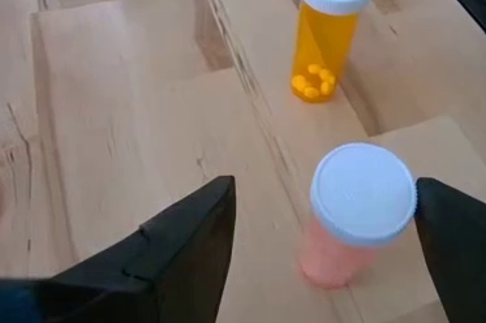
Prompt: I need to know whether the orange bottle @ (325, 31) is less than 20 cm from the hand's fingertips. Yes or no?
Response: yes

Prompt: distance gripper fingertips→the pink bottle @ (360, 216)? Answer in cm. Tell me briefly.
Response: About 0.9 cm from the pink bottle @ (360, 216).

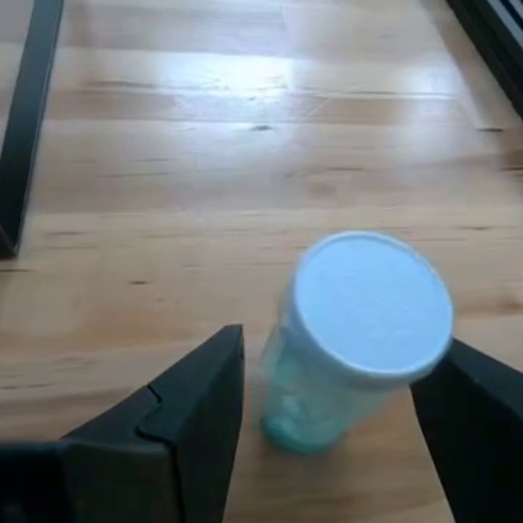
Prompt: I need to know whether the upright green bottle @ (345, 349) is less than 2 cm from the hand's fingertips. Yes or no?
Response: no

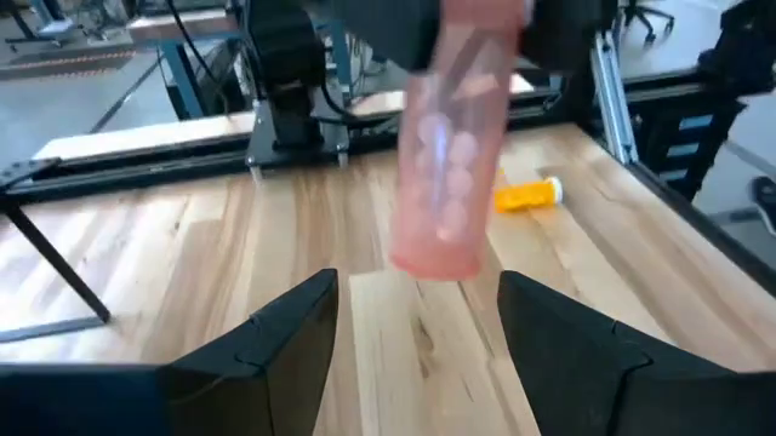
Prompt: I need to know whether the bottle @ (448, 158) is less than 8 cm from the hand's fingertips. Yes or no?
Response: yes

